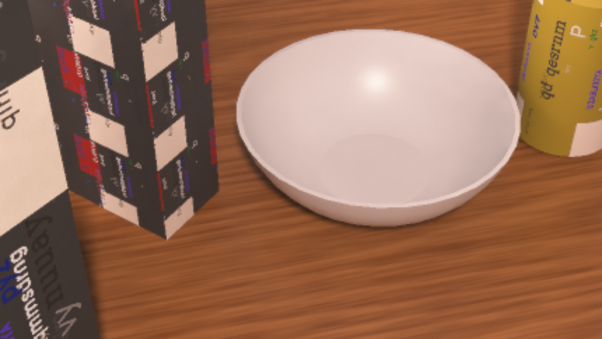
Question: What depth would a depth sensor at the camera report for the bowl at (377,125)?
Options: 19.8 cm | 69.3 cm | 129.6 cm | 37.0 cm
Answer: 69.3 cm

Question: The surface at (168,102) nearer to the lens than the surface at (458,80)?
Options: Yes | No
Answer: Yes

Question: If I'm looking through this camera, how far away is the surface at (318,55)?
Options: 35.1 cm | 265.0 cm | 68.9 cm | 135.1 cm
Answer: 68.9 cm

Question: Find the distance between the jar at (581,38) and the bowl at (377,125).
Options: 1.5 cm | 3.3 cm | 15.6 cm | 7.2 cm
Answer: 15.6 cm

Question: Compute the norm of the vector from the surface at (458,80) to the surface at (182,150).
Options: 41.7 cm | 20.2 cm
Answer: 20.2 cm

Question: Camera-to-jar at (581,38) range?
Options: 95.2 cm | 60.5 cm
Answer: 60.5 cm

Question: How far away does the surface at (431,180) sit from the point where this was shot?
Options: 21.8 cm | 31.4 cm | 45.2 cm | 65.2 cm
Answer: 65.2 cm

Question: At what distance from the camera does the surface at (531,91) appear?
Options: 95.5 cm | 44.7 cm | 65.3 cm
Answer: 65.3 cm

